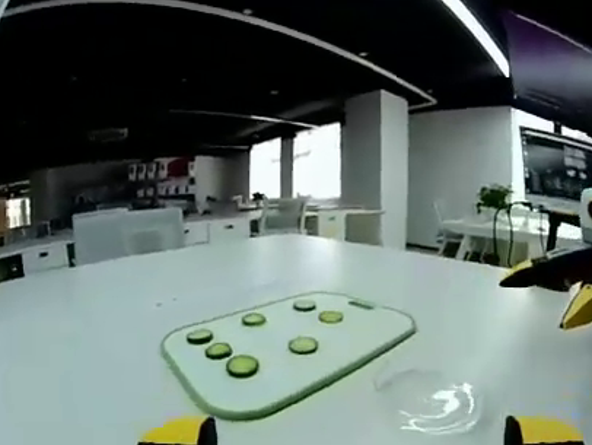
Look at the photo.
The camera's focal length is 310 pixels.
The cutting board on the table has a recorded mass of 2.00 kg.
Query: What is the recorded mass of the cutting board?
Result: The recorded mass of the cutting board is 2.00 kg.
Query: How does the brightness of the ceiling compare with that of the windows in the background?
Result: The ceiling is very dark, whereas the windows are bright and overexposed.
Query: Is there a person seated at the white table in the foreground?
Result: No, no person is seated at the white table in the foreground.
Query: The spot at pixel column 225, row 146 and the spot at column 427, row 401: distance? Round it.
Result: About 6.6 metres.
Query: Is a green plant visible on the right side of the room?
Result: Yes, one is visible.
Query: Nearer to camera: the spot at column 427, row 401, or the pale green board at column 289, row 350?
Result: The spot at column 427, row 401.
